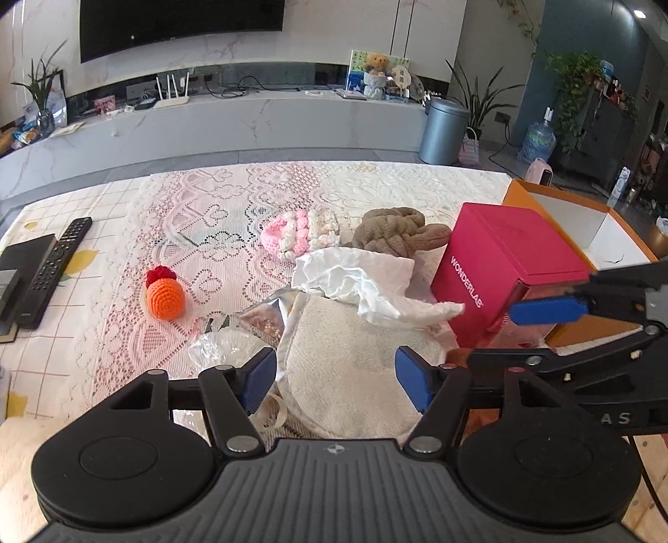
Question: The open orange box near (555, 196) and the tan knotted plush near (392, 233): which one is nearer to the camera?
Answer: The tan knotted plush, it seems.

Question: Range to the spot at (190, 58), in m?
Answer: Approximately 1.307 m.

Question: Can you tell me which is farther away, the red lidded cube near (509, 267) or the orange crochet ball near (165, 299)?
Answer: The orange crochet ball, by depth.

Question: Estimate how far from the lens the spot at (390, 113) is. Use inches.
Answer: Looks like 64.1 in.

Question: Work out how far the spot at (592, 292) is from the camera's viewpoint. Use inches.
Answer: About 6.0 in from the camera.

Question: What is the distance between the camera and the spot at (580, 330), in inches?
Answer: The spot at (580, 330) sits about 11.7 in away.

